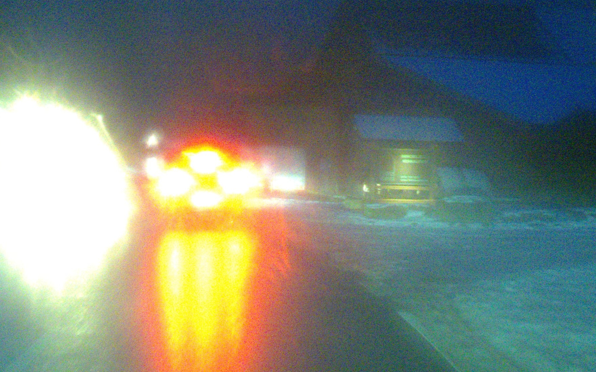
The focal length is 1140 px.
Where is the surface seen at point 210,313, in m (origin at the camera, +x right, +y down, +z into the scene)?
(-0.87, 1.26, 11.32)

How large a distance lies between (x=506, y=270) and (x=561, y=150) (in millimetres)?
15737

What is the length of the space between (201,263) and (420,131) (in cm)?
864

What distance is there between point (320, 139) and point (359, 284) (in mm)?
41710

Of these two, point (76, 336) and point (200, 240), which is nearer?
point (76, 336)

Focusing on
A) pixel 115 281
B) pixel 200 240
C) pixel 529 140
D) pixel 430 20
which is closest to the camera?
pixel 115 281

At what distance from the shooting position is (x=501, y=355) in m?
8.49

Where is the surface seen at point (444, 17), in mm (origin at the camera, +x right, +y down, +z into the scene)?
(6376, -7294, 49606)

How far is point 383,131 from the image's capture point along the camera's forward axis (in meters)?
31.2

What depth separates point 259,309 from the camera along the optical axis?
39.1 ft

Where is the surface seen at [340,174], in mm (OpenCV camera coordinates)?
(1970, -563, 53235)

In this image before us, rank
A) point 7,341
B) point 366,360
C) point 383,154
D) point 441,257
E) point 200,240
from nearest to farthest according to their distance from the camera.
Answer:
point 366,360 < point 7,341 < point 441,257 < point 200,240 < point 383,154

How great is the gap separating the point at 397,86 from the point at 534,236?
78.5 ft

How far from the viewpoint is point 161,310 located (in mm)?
11468

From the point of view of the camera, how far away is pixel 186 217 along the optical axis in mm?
25727

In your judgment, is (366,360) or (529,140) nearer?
(366,360)

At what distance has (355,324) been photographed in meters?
10.6

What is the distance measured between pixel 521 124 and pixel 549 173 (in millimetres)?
2869

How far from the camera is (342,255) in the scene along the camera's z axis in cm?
1831

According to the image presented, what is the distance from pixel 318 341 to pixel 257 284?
422 centimetres

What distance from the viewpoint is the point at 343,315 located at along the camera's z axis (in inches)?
446

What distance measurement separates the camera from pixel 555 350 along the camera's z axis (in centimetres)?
847
